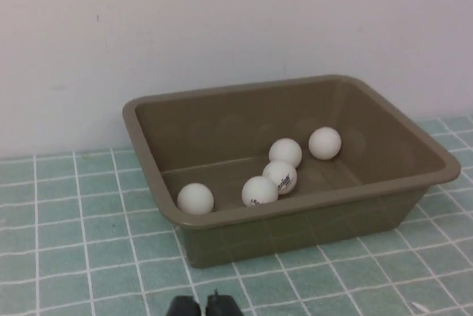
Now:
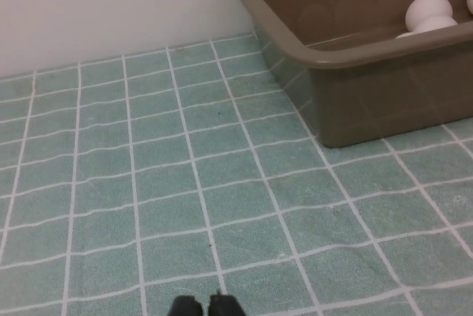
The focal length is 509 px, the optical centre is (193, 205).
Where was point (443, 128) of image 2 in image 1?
[276, 257]
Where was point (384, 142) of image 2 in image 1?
[233, 266]
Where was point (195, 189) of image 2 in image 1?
[88, 299]
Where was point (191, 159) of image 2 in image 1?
[87, 270]
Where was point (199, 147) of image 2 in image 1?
[94, 258]
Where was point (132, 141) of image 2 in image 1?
[38, 248]
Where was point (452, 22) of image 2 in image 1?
[293, 168]
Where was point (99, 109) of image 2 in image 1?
[10, 211]
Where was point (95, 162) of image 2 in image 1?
[4, 266]
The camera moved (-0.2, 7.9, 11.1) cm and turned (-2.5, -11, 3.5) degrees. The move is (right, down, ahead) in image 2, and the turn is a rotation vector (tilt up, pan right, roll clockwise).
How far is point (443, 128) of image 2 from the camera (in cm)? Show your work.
In image 1: (276, 257)
Lens distortion: small
Corrected for the turn = (276, 257) rotated by (2.5, 11, -3.5) degrees = (383, 228)
Disparity in y = 228 − 128 = 100 px
Pixels from centre = 228 − 205 = 23 px
Depth = (focal length × move down − pixels from centre × move ahead) / disparity = (509 × 7.9 − 23 × 11.1) / 100 = (4021.1 − 255.3) / 100 = 3765.8 / 100 = 37.7 cm
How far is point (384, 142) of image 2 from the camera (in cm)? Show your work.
In image 1: (233, 266)
Lens distortion: small
Corrected for the turn = (233, 266) rotated by (2.5, 11, -3.5) degrees = (337, 240)
Disparity in y = 240 − 142 = 98 px
Pixels from centre = 240 − 205 = 35 px
Depth = (focal length × move down − pixels from centre × move ahead) / disparity = (509 × 7.9 − 35 × 11.1) / 98 = (4021.1 − 388.5) / 98 = 3632.6 / 98 = 37.1 cm
